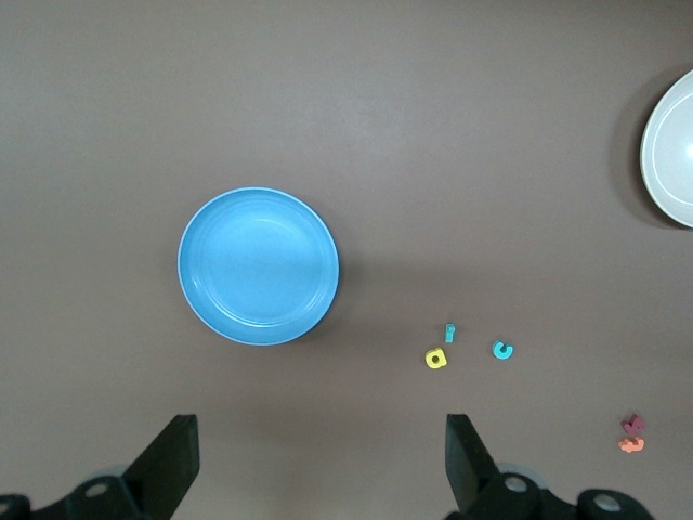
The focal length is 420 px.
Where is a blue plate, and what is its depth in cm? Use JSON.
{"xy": [258, 262], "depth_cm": 53.5}
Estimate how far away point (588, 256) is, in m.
0.53
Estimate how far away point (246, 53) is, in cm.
49.1
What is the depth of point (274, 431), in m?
0.59
